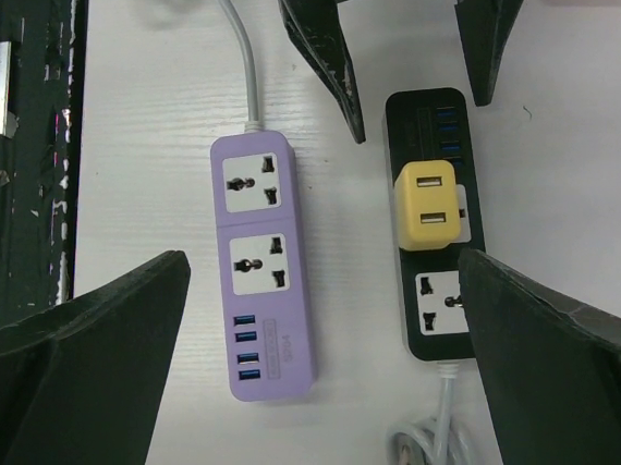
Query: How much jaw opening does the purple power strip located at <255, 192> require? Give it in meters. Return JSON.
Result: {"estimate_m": 0.050}
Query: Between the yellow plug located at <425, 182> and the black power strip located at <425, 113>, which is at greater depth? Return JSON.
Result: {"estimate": "black power strip"}
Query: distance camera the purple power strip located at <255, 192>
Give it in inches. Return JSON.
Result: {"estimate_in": 11.2}
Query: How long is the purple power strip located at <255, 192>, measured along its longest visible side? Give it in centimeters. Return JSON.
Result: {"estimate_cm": 15.7}
